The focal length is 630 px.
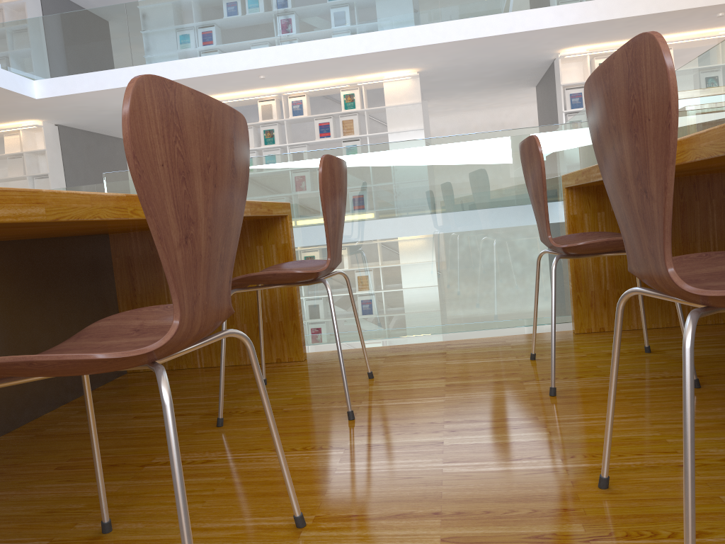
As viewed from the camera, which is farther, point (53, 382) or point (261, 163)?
point (261, 163)

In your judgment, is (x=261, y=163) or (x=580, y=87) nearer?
(x=261, y=163)

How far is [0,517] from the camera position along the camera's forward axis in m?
1.24

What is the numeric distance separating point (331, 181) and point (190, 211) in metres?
0.93

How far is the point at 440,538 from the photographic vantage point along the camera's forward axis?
3.27ft

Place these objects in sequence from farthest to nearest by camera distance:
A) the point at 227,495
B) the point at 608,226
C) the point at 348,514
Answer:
1. the point at 608,226
2. the point at 227,495
3. the point at 348,514

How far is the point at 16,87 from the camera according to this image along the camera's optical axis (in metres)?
7.24

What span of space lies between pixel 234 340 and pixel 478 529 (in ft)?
5.17

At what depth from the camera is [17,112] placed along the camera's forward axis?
8187mm

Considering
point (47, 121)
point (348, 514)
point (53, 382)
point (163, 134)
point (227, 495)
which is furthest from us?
point (47, 121)

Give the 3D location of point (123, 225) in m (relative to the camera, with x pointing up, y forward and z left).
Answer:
(0.11, 1.53, 0.58)

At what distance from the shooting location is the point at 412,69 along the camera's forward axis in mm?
7925

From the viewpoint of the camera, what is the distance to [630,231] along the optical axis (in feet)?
2.96

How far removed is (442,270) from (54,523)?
1629 mm

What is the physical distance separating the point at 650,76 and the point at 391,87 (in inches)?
305

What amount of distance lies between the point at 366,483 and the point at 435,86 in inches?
339

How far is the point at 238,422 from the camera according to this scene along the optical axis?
171 cm

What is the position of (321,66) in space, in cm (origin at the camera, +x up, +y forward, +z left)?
(240, 733, 48)

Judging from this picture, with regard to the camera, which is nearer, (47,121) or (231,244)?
(231,244)

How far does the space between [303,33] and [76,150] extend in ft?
14.8

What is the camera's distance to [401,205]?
2.45 m

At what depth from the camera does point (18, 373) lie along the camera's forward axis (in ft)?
2.34

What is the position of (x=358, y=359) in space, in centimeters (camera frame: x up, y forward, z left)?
(-32, 233, 1)
